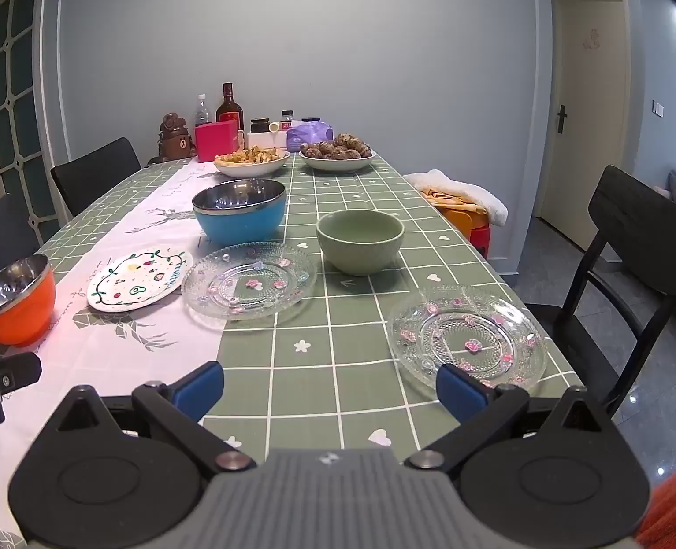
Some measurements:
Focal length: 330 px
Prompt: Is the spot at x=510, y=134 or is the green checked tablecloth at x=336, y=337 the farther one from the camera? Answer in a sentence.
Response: Comparing the green checked tablecloth at x=336, y=337 and the spot at x=510, y=134, the more distant object is the spot at x=510, y=134.

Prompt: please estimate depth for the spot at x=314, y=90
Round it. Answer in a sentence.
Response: In this image, the depth of the spot at x=314, y=90 is roughly 106 centimeters.

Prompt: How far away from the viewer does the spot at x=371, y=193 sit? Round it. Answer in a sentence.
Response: The camera sees the spot at x=371, y=193 at a depth of 61 centimeters.

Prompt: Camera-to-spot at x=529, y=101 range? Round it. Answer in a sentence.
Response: The spot at x=529, y=101 has a depth from the camera of 114 centimeters.

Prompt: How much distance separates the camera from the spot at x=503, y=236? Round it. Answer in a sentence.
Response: The camera sees the spot at x=503, y=236 at a depth of 149 centimeters.

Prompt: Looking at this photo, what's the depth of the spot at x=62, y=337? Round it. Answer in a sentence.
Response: The spot at x=62, y=337 appears at a camera distance of 26 centimeters.

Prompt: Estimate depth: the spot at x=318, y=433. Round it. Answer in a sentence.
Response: The camera depth at the spot at x=318, y=433 is 20 centimeters.

